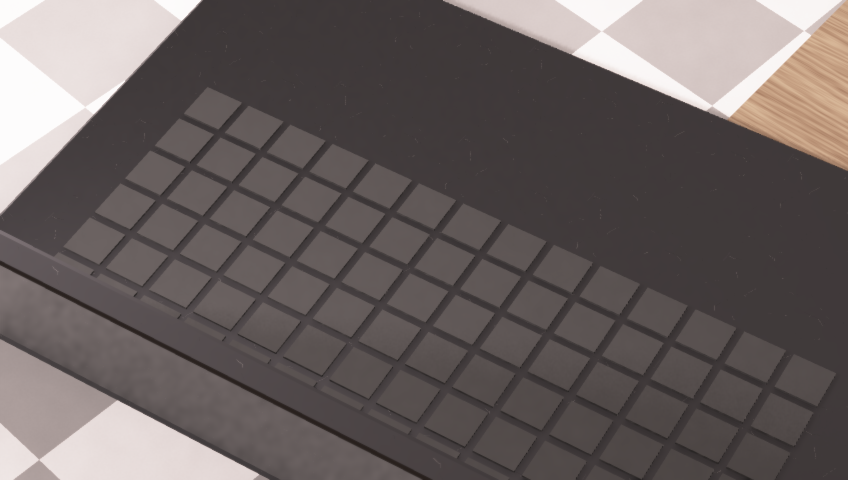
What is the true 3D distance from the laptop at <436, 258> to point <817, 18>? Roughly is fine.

About 0.21 m

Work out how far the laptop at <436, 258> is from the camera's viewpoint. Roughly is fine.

About 0.76 m

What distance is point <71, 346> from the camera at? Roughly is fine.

About 0.64 m

